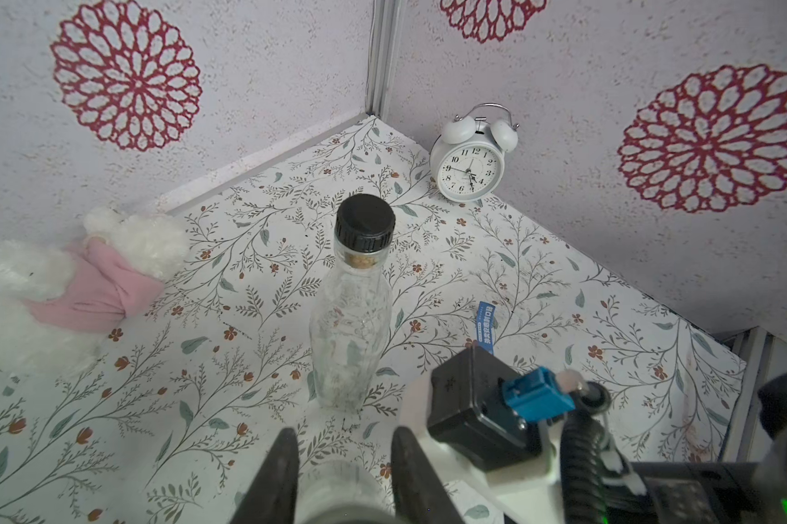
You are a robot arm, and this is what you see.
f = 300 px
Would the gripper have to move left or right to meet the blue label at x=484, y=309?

right

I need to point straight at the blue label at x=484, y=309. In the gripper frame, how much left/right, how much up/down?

18.6 cm right, 14.8 cm down

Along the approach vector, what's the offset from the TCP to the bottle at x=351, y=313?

9.4 cm

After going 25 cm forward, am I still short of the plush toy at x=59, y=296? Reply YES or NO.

NO

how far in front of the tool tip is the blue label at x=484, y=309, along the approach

28.8 cm

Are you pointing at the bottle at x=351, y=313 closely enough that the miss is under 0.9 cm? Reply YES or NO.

NO

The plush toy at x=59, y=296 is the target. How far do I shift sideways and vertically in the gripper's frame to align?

26.7 cm left, 6.0 cm down

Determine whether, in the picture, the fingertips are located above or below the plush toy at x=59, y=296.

below

